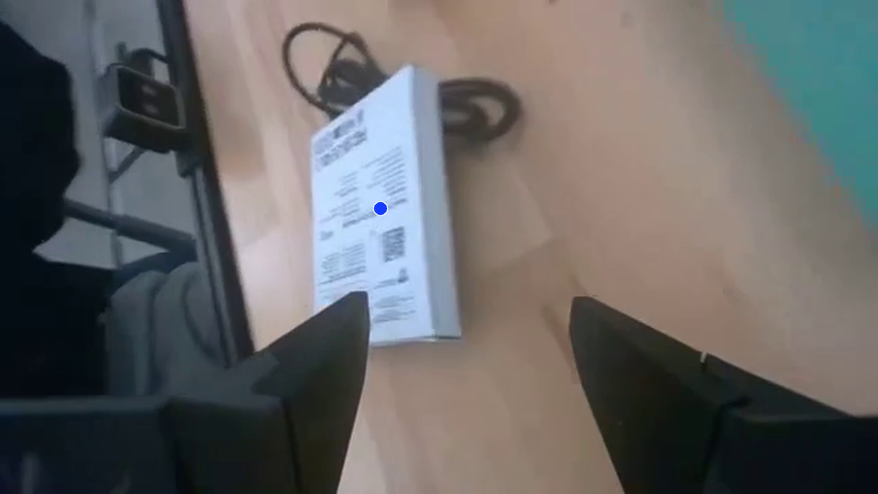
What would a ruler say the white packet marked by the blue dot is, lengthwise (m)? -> About 0.113 metres.
